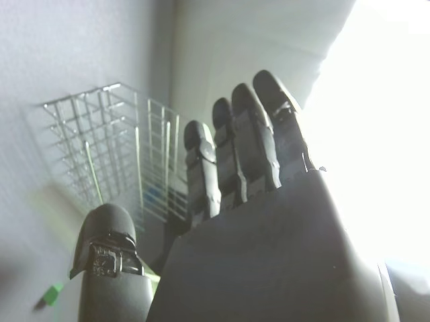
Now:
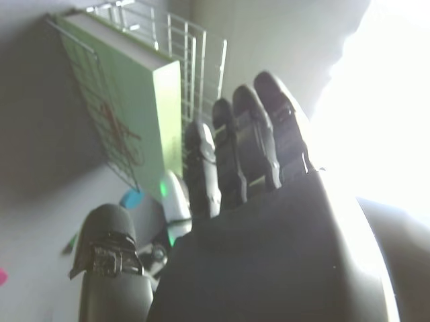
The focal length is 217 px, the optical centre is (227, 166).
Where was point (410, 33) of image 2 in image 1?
[346, 111]
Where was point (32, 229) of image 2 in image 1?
[6, 287]
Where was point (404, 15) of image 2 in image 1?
[339, 98]
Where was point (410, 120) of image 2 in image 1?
[359, 176]
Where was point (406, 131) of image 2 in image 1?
[357, 185]
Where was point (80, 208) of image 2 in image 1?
[56, 262]
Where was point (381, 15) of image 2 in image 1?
[322, 98]
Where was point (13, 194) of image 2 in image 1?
out of view
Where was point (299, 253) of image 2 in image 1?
on the gripper
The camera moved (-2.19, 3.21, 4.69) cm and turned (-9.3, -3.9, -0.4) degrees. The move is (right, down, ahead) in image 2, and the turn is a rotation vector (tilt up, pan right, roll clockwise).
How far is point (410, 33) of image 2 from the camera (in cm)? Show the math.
Match in image 1: (346, 111)
Lens distortion: too large to triangulate
Depth by eye: about 29.0 cm
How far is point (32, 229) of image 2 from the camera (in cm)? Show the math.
Match in image 1: (6, 287)
Lens distortion: too large to triangulate
Depth by eye: about 34.4 cm
